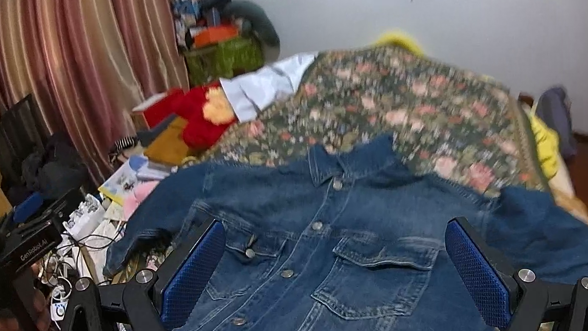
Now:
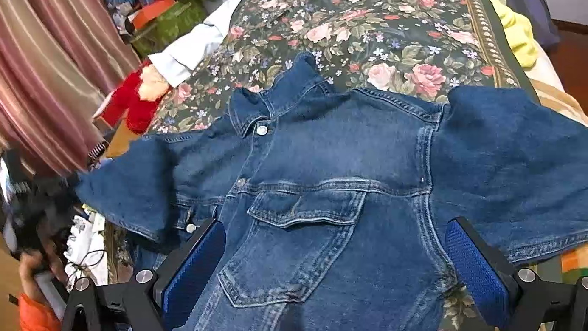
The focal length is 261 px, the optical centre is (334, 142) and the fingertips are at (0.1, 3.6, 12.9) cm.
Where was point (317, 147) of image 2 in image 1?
[393, 211]
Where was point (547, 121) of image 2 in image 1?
[560, 216]
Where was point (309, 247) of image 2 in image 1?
[396, 283]
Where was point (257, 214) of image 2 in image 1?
[343, 253]
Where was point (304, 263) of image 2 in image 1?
[400, 291]
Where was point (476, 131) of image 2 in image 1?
[517, 218]
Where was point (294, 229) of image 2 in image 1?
[379, 269]
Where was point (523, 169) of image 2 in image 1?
[545, 244]
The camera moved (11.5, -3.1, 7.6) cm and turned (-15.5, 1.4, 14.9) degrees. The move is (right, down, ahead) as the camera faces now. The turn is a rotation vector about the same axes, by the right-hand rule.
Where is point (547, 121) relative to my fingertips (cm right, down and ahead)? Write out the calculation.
In image 1: (560, 216)
Lens distortion: too large to triangulate
Depth by eye ~ 20.0 cm
Right of the camera ~ 21.6 cm
Down from the camera ~ -2.1 cm
Offset = (right, down, depth) - fingertips = (21.6, -2.1, 20.0) - (0.1, 3.6, 12.9) = (21.5, -5.7, 7.1) cm
Would the fingertips close on that exact spot? no
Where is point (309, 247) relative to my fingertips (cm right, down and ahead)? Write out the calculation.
In image 1: (396, 283)
Lens distortion: too large to triangulate
Depth by eye ~ 21.3 cm
Right of the camera ~ -2.2 cm
Down from the camera ~ 9.1 cm
Offset = (right, down, depth) - fingertips = (-2.2, 9.1, 21.3) - (0.1, 3.6, 12.9) = (-2.3, 5.5, 8.4) cm
Would the fingertips close on that exact spot? no
